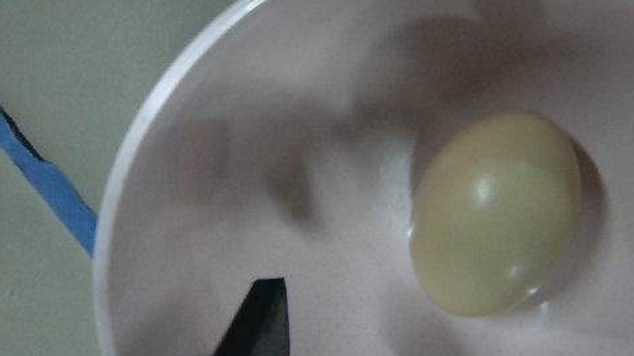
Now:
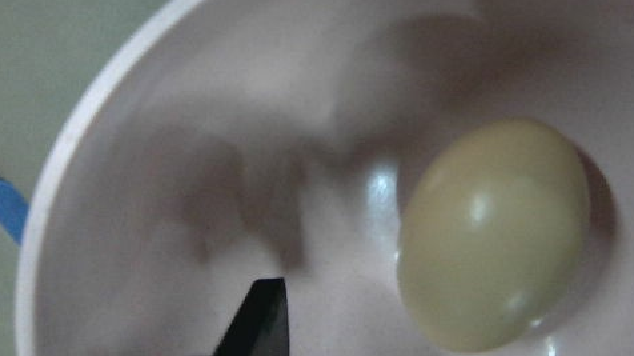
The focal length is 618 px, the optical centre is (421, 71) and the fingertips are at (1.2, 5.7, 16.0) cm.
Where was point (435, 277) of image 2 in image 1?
[444, 246]
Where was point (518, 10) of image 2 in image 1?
[517, 14]
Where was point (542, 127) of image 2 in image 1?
[539, 118]
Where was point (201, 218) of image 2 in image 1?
[238, 198]
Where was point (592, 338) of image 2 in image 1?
[582, 305]
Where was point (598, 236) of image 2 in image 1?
[588, 215]
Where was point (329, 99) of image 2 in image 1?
[348, 91]
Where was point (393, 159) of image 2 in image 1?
[405, 144]
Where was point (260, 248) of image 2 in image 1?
[286, 224]
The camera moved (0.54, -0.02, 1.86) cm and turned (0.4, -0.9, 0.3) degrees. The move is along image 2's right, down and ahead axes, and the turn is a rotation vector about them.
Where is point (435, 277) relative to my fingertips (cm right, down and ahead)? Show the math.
In image 1: (444, 246)
Lens distortion: small
With the camera's turn undone = (444, 246) rotated by (-0.4, 0.9, -0.3) degrees = (455, 251)
Shift in y = 251 - 277 = -26 px
Pixels from centre = 251 - 71 = 180 px
Depth = (focal length * move down - pixels from centre * move ahead) / shift = (618 * (-0.02) - 180 * 1.86) / (-26) = (-12.36 - 334.8) / (-26) = -347.16 / (-26) = 13.4 cm
Right of the camera = (x - centre x) * depth / focal length = (435 - 421) * 13.4 / 618 = 0.3 cm
Down from the camera = (y - centre y) * depth / focal length = (277 - 71) * 13.4 / 618 = 4.5 cm
Offset = (right, down, depth) - fingertips = (0.3, 4.5, 13.4) - (1.2, 5.7, 16.0) = (-0.9, -1.2, -2.6) cm
Would closing now pinch that exact spot? maybe
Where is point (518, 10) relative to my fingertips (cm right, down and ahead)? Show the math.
In image 1: (517, 14)
Lens distortion: small, but there's too little parallax to triangulate reliably
Depth ~ 14.7 cm
Right of the camera = (x - centre x) * depth / focal length = (518 - 421) * 14.7 / 618 = 2.3 cm
Down from the camera = (y - centre y) * depth / focal length = (10 - 71) * 14.7 / 618 = -1.5 cm
Offset = (right, down, depth) - fingertips = (2.3, -1.5, 14.7) - (1.2, 5.7, 16.0) = (1.1, -7.2, -1.3) cm
Would closing now pinch that exact spot? no
